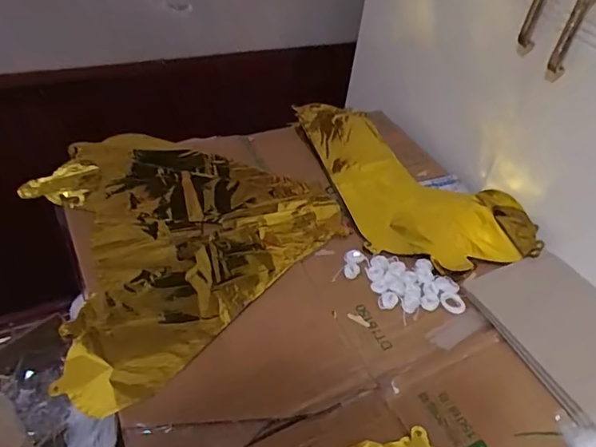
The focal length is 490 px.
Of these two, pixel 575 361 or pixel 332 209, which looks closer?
pixel 575 361

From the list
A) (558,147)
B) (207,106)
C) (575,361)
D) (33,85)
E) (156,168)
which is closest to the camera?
(575,361)

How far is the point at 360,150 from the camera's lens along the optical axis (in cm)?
81.7

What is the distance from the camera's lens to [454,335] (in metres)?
0.570

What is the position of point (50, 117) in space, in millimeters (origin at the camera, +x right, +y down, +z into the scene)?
(-595, -255, 1187)

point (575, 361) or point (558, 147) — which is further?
point (558, 147)

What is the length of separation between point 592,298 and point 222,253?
47.8cm

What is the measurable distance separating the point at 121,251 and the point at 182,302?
113 mm

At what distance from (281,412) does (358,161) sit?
1.418ft

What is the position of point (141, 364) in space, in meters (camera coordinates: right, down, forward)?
(-0.161, 0.145, 0.508)

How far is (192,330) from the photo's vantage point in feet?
1.765

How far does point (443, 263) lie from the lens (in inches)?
25.07

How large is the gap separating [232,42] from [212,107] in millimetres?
194

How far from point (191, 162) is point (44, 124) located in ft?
1.964

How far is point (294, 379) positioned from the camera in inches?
20.18

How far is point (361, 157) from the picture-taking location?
799mm

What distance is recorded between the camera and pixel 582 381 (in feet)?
1.785

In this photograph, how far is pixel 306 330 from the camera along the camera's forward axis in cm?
54.9

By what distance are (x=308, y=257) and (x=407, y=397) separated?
0.692ft

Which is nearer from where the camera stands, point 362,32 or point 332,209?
point 332,209

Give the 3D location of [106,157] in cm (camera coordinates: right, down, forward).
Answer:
(-29.3, -10.1, 75.4)

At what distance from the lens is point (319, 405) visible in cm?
49.8

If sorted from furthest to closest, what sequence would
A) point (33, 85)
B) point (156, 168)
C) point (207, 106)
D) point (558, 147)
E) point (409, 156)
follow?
point (207, 106) → point (33, 85) → point (409, 156) → point (156, 168) → point (558, 147)
